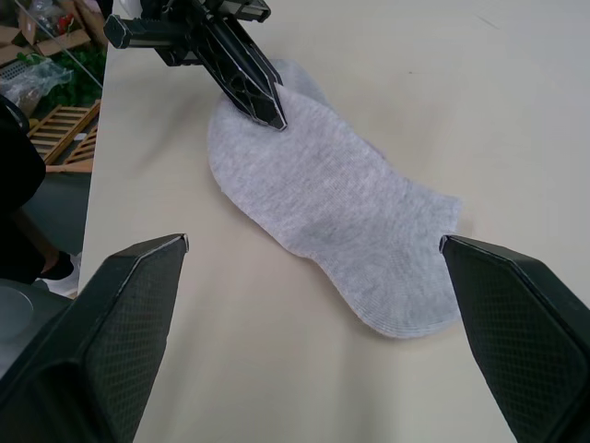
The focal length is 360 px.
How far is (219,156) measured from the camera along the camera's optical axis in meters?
0.216

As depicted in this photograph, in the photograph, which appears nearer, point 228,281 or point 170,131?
point 228,281

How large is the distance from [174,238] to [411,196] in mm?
140

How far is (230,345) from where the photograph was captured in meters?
0.165

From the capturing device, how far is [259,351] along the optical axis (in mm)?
161

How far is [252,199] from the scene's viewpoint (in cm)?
20.6

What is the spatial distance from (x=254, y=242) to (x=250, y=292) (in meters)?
0.030

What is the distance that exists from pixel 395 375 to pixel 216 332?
82mm

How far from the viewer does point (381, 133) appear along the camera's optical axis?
240mm

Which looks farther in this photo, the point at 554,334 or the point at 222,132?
the point at 222,132

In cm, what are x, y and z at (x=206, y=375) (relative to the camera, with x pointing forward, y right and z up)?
(15.6, -3.9, -6.8)

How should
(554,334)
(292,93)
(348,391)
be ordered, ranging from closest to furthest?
1. (554,334)
2. (348,391)
3. (292,93)

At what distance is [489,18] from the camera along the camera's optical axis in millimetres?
344

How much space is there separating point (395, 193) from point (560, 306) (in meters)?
0.139

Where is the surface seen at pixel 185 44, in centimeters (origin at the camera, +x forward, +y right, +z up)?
(20.3, -6.2, 9.9)

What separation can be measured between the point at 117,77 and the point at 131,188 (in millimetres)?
161

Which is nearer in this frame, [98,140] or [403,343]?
[403,343]

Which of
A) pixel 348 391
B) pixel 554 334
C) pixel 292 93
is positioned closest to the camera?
pixel 554 334

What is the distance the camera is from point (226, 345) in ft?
0.542

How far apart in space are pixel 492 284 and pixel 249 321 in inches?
4.69

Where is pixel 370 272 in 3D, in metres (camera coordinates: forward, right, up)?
(0.175, 0.036, -0.026)

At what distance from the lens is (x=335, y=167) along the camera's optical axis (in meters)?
0.205

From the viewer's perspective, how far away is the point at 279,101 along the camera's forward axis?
8.29 inches
